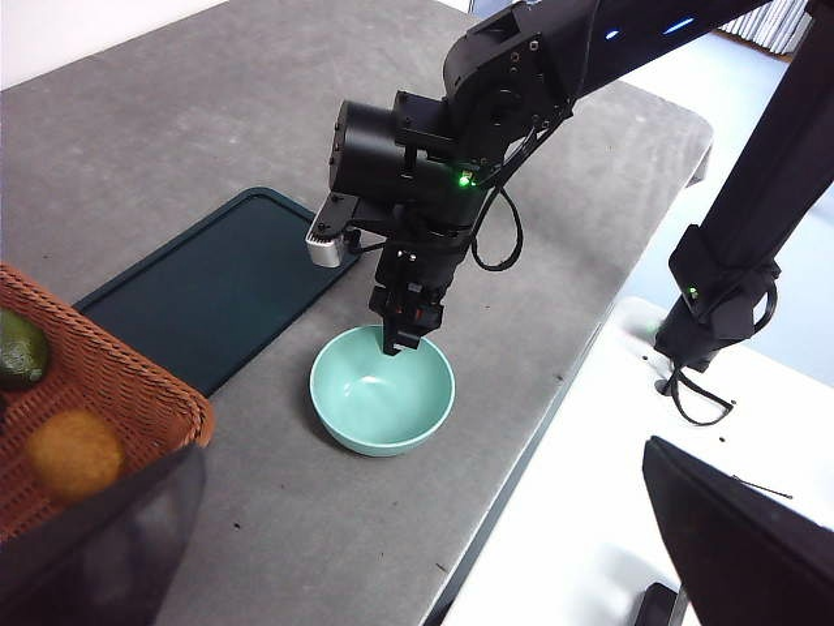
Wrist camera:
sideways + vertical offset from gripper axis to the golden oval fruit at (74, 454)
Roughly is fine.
left by 10 inches, down by 7 inches

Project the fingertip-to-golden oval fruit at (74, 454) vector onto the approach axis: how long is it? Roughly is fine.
10 inches

